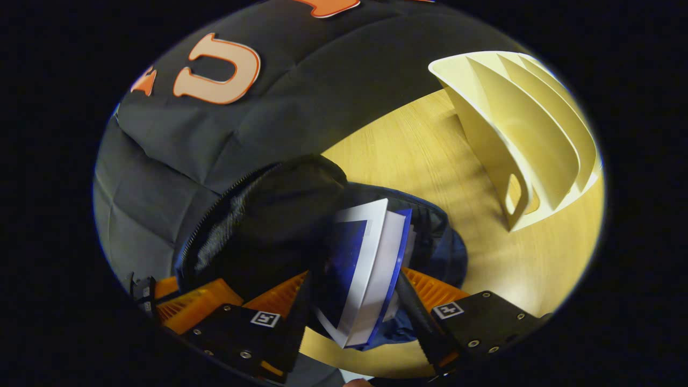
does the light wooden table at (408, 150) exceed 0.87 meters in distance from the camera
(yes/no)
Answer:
no
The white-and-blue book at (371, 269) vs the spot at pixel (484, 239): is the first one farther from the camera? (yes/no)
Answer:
no
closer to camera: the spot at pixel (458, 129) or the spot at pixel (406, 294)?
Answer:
Of the spot at pixel (458, 129) and the spot at pixel (406, 294), the shallower in depth is the spot at pixel (406, 294).
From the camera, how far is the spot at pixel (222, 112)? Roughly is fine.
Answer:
The camera sees the spot at pixel (222, 112) at a depth of 0.35 meters.
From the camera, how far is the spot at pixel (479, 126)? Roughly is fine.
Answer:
From the lens, the spot at pixel (479, 126) is about 0.14 meters away.
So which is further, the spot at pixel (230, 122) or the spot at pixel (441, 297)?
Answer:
Of the spot at pixel (230, 122) and the spot at pixel (441, 297), the more distant from the viewpoint is the spot at pixel (230, 122).
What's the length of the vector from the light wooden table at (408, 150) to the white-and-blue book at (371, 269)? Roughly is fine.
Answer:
From the light wooden table at (408, 150) to the white-and-blue book at (371, 269) it is 0.32 meters.
